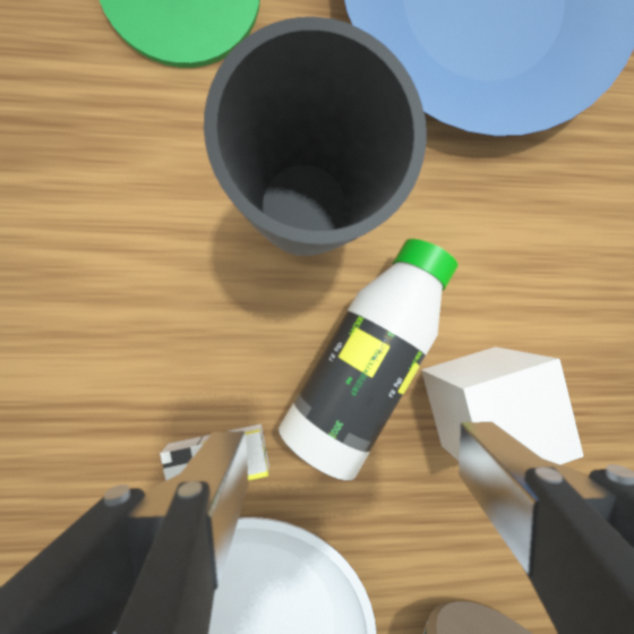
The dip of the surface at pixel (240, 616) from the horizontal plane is 0°.
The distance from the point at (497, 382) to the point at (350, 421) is 7 centimeters.
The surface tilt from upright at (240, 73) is 5°.
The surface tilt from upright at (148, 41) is 90°.
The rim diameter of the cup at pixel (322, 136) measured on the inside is 6 centimeters.
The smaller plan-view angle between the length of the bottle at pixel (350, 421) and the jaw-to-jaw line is 57°.
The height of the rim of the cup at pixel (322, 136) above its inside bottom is 8 centimeters.
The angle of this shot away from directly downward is 5°.
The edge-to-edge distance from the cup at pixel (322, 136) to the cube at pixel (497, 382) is 8 centimeters.
